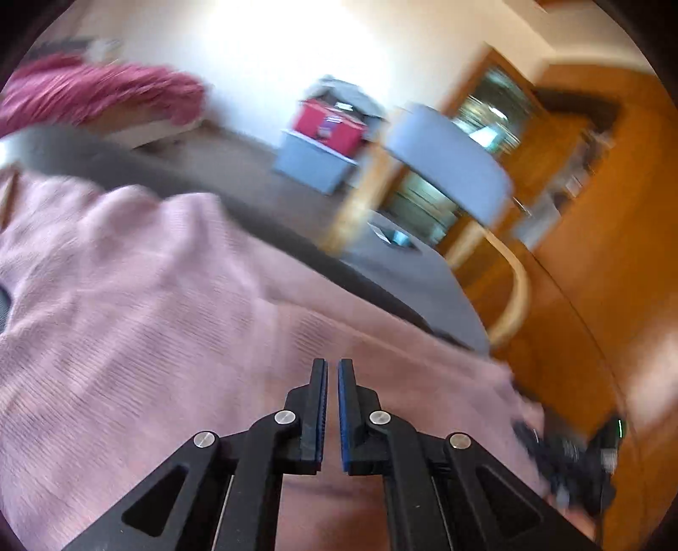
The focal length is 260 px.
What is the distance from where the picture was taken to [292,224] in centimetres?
139.2

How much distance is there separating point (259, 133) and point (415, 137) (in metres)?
1.827

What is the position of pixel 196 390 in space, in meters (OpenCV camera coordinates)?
(-0.069, 0.048, 0.113)

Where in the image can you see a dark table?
(263, 212)

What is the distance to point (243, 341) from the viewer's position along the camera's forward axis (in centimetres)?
14.3

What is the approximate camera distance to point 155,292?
136mm

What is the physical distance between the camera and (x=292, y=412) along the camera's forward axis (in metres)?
0.077

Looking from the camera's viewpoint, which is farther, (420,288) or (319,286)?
(420,288)

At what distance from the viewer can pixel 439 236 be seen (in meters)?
2.609

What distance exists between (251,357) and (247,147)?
2.257 metres

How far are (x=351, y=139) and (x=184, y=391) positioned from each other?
187.9 cm

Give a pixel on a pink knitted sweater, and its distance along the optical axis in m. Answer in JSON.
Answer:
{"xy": [140, 322], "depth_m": 0.118}

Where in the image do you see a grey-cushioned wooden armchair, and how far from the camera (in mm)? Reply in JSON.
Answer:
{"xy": [441, 169], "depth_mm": 694}

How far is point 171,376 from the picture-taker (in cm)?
11.1

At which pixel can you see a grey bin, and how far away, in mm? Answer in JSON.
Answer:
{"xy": [312, 164], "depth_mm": 1756}

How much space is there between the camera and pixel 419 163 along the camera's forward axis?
695 millimetres

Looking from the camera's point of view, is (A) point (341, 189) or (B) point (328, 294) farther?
(A) point (341, 189)

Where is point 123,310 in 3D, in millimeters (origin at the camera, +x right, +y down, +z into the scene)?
(-124, 8, 116)

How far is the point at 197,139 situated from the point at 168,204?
2019 mm

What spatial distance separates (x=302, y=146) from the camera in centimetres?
165.5

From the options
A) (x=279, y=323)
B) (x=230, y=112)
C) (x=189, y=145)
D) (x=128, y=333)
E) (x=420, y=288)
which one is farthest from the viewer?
(x=230, y=112)
